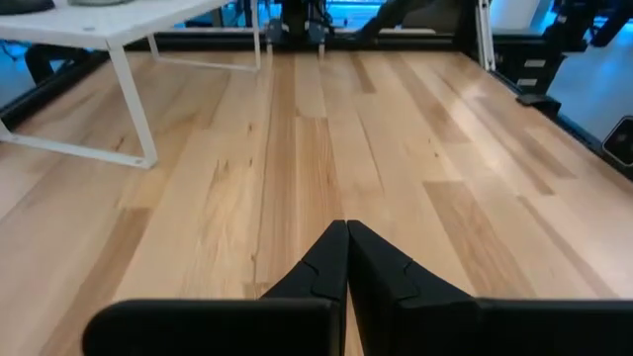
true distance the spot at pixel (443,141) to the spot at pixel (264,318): 16 inches
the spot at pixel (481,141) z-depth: 16 inches
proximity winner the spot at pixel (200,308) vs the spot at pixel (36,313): The spot at pixel (200,308)
